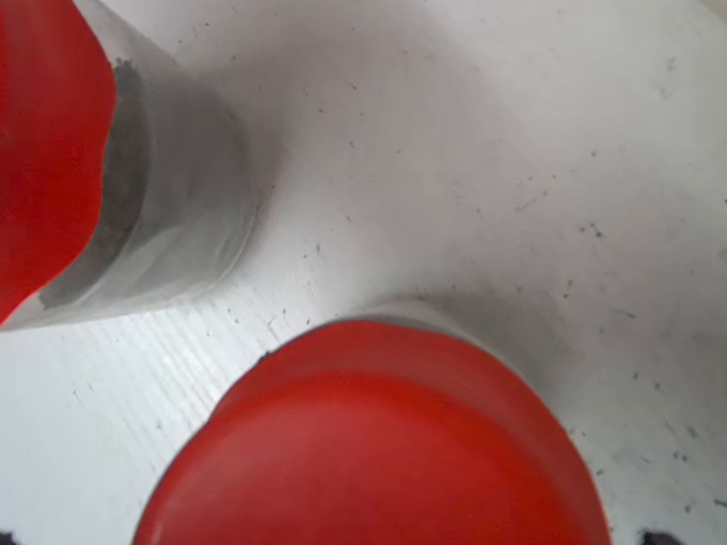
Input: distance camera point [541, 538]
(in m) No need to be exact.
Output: about 0.09 m
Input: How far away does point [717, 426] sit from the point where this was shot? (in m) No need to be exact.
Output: about 0.21 m
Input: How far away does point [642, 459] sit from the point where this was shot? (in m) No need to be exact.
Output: about 0.21 m
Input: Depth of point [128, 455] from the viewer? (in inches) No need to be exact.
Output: about 9 in
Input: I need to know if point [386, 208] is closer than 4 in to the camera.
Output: no
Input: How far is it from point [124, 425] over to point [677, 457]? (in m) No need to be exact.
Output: about 0.18 m
